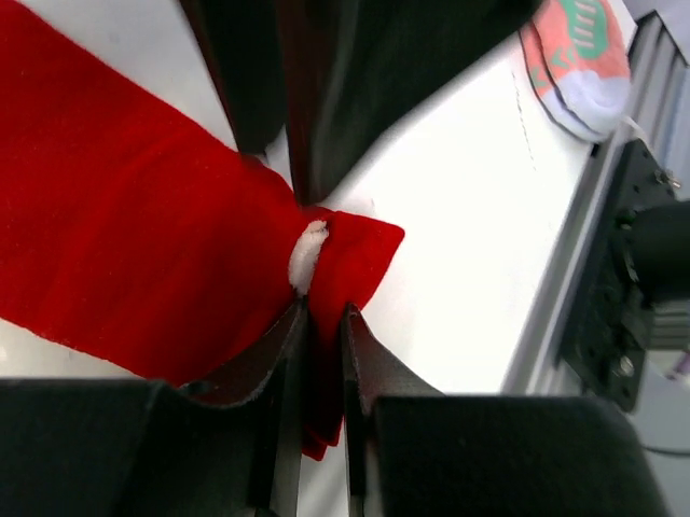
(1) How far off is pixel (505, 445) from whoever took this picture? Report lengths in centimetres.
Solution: 3.1
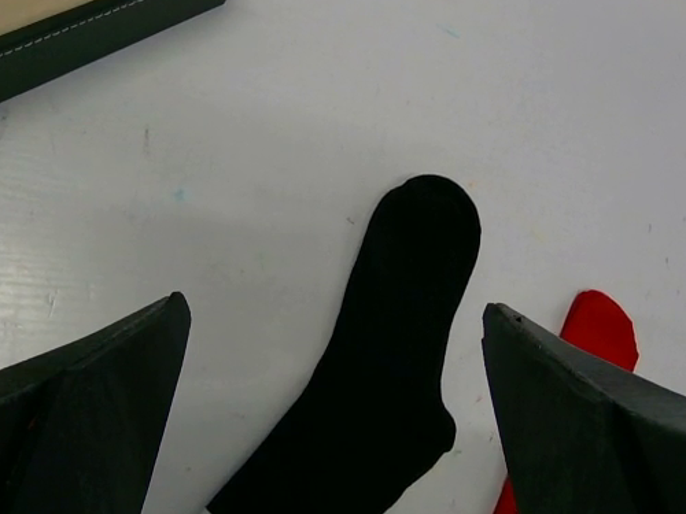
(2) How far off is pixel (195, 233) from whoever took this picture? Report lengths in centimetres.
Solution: 28.8
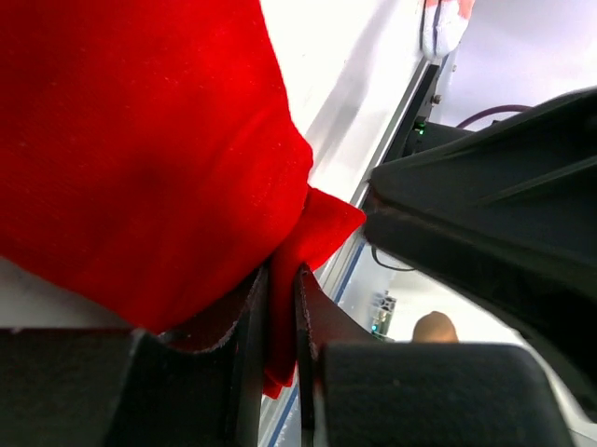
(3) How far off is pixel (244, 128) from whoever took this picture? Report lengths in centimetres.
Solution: 9.7
